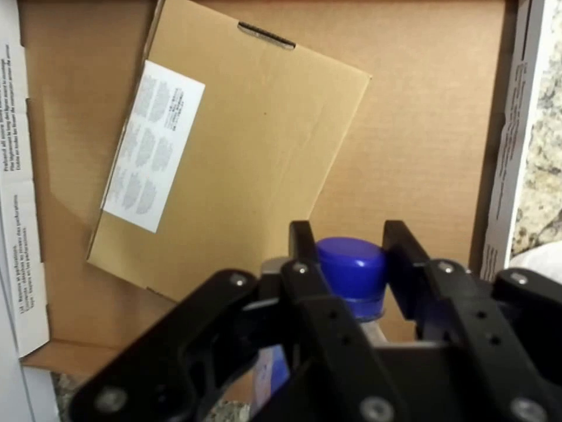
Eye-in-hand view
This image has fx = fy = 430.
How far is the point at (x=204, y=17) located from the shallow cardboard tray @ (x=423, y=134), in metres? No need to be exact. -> 0.18 m
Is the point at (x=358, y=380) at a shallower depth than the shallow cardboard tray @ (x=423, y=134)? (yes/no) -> yes
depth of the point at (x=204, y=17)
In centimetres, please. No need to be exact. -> 31 cm
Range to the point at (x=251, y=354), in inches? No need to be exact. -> 5 in
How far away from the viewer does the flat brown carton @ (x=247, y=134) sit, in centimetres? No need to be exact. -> 32 cm
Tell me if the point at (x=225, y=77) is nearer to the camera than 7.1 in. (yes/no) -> no
